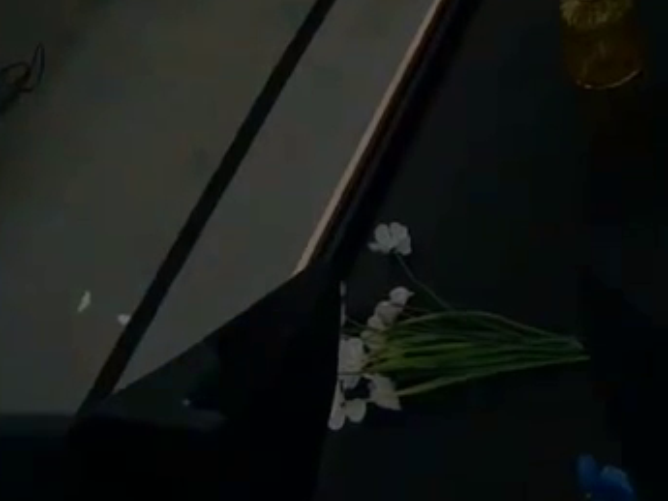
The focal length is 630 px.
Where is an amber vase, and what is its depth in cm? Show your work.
Pixel: (605, 47)
Opposite edges: (562, 26), (635, 18)
Apparent size = √((635 − 562)² + (26 − 18)²) = 73 px
Physical size ≈ 5.1 cm
Distance from the camera = focal length × physical size ÷ apparent size = 630 × 5.1 ÷ 73 = 44.0 cm
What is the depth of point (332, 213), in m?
0.51
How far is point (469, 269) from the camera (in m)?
0.46
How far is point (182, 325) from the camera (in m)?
1.57
